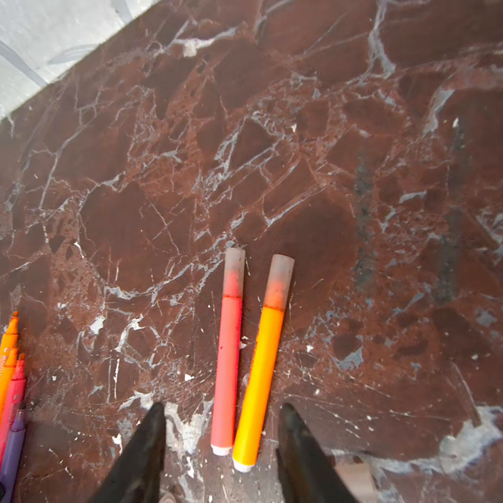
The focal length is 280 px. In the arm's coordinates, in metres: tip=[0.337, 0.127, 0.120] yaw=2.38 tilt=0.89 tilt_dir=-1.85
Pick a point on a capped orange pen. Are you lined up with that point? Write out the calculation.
Capped orange pen: pixel (262, 369)
Going straight down, the gripper lands at: (299, 379)
Offset right in the picture ≈ -0.020 m
Offset up in the picture ≈ 0.005 m
Picture right, in the arm's axes = (cos(yaw), sin(yaw)) = (cos(2.38), sin(2.38)) = (-0.724, 0.690)
Picture up, in the arm's axes = (-sin(yaw), cos(yaw)) = (-0.690, -0.724)
Move = offset right × picture right + offset up × picture up = -0.020 × (-0.724, 0.690) + 0.005 × (-0.690, -0.724) = (0.011, -0.017) m
New position = tip + move = (0.337, 0.127) + (0.011, -0.017) = (0.348, 0.110) m
Length of the move = √(0.011² + (-0.017)²) = 0.02025 m
Lined up (within 0.02 m)? 0.02025 ≥ 0.02, so no
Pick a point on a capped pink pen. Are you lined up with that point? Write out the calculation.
Capped pink pen: pixel (229, 361)
Going straight down, the gripper lands at: (299, 379)
Offset right in the picture ≈ -0.046 m
Offset up in the picture ≈ 0.010 m
Picture right, in the arm's axes = (cos(yaw), sin(yaw)) = (cos(2.38), sin(2.38)) = (-0.724, 0.690)
Picture up, in the arm's axes = (-sin(yaw), cos(yaw)) = (-0.690, -0.724)
Move = offset right × picture right + offset up × picture up = -0.046 × (-0.724, 0.690) + 0.010 × (-0.690, -0.724) = (0.026, -0.039) m
New position = tip + move = (0.337, 0.127) + (0.026, -0.039) = (0.363, 0.088) m
Length of the move = √(0.026² + (-0.039)²) = 0.047 m
Lined up (within 0.02 m)? 0.047 ≥ 0.02, so no
